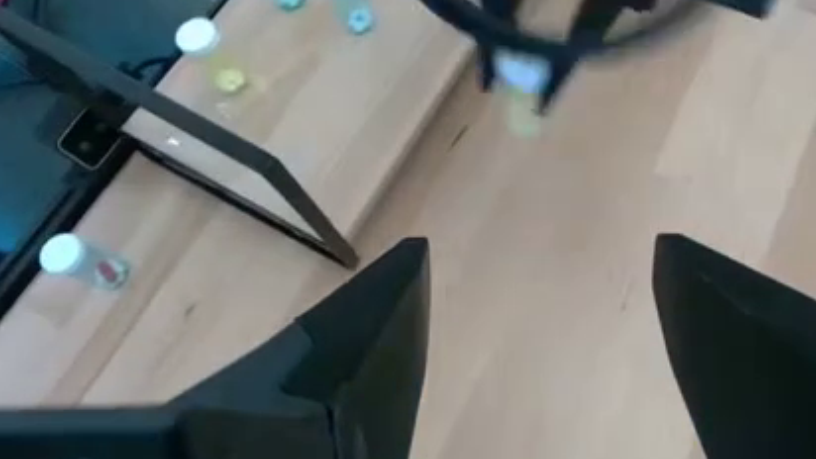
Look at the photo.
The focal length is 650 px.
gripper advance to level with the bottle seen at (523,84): 20.0 centimetres.
